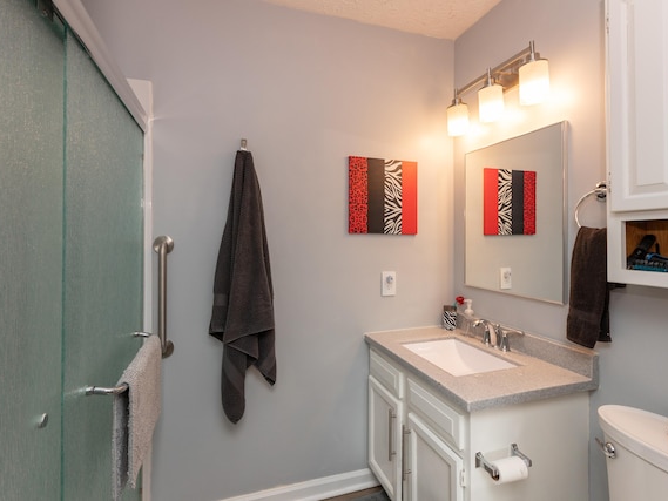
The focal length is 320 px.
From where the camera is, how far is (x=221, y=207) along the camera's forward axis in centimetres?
154

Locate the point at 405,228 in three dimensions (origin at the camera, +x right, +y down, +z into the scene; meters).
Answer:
(0.41, -0.13, 1.83)

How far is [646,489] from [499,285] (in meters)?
0.91

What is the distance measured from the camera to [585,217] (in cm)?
126

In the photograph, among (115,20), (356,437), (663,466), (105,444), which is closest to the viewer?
(663,466)

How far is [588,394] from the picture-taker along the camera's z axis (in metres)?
1.23

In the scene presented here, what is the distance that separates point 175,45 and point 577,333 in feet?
6.81

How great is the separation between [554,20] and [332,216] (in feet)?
4.12

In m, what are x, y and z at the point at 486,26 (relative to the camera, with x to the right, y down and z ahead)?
(0.80, -1.18, 1.70)

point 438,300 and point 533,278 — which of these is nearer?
point 533,278

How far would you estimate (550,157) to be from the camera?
1.38 meters

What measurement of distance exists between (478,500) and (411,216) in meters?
1.29

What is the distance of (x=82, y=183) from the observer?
831 mm

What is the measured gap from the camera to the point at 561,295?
4.39ft

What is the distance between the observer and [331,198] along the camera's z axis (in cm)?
171

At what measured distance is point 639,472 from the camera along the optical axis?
34.4 inches

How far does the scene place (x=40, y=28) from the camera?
67 centimetres

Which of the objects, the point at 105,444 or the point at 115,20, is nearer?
the point at 105,444

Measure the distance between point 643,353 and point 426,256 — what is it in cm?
99

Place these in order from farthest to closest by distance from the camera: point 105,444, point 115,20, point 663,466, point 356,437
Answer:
point 356,437 → point 115,20 → point 105,444 → point 663,466

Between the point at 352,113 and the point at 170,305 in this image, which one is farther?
the point at 352,113

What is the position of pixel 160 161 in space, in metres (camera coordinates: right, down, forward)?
(-0.81, -0.41, 1.45)

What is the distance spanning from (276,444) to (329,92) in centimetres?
185
